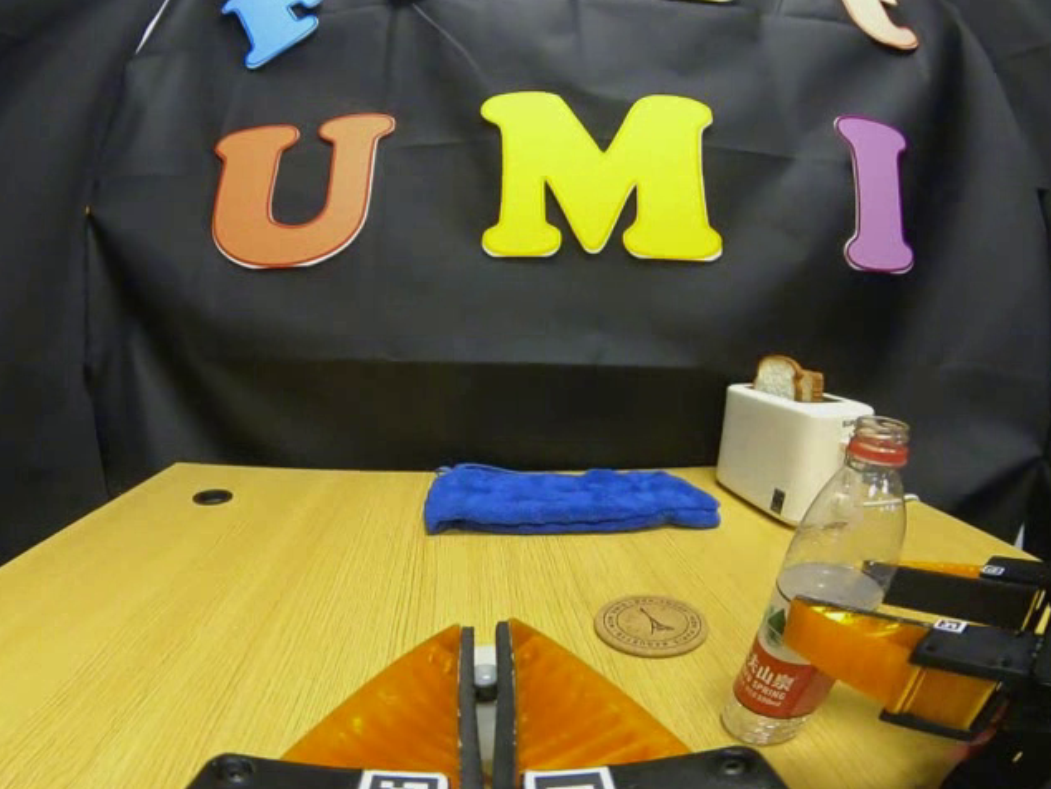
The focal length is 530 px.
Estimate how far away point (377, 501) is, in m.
0.628
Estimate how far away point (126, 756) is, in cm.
17.5
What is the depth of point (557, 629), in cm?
36.2
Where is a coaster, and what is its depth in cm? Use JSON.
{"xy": [650, 627], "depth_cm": 34.8}
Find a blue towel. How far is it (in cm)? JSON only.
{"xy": [481, 498], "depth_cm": 59.0}
